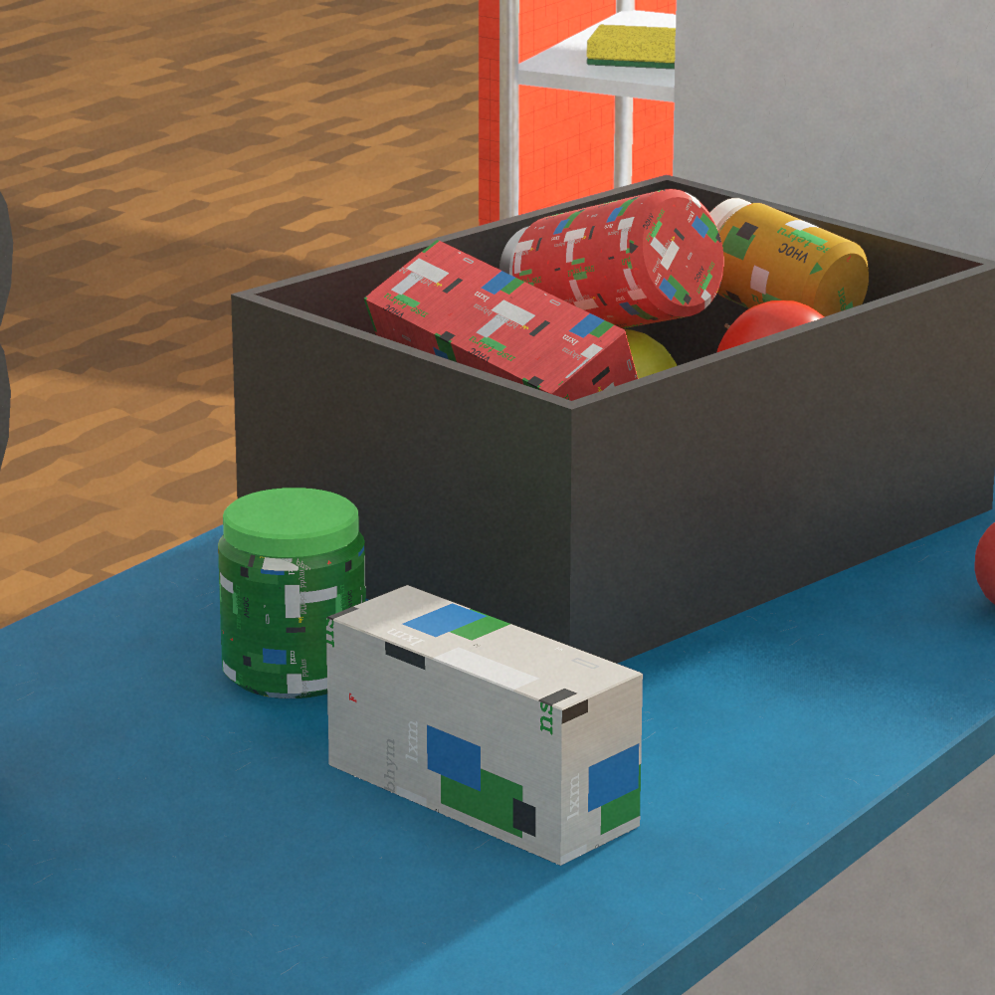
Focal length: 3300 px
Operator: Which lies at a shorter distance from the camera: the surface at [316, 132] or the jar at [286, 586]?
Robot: The jar at [286, 586].
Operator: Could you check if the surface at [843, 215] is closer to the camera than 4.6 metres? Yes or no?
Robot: Yes.
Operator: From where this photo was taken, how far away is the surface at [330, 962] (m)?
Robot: 1.62 metres.
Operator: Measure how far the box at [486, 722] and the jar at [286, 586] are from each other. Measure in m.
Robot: 0.20 metres.
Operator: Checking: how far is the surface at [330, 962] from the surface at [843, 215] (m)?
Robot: 1.03 metres.
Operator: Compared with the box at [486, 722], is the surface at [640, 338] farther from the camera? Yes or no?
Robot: Yes.
